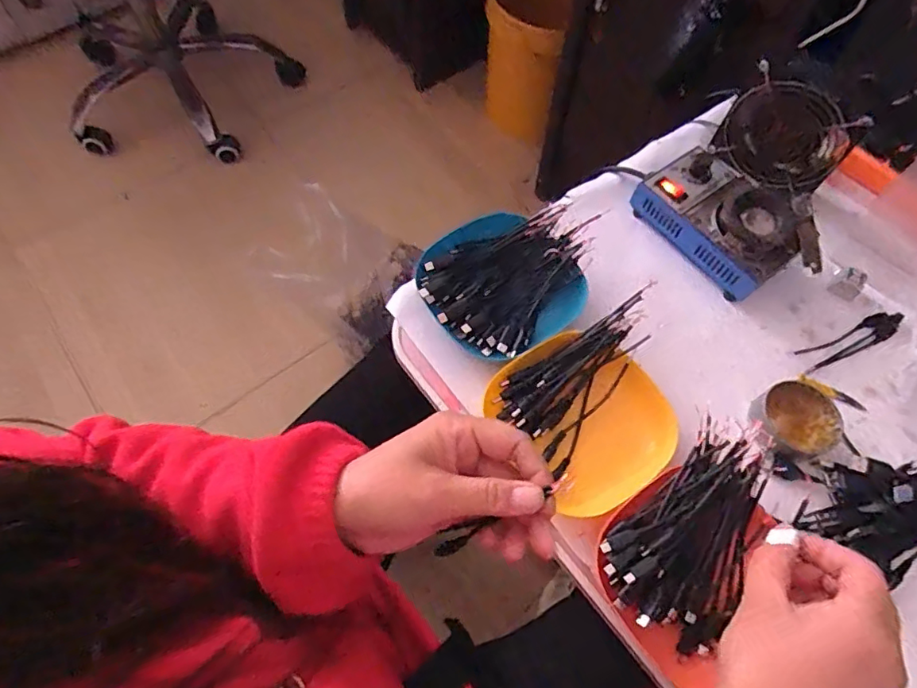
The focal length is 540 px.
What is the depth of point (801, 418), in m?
0.45
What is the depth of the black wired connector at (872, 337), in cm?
51.9
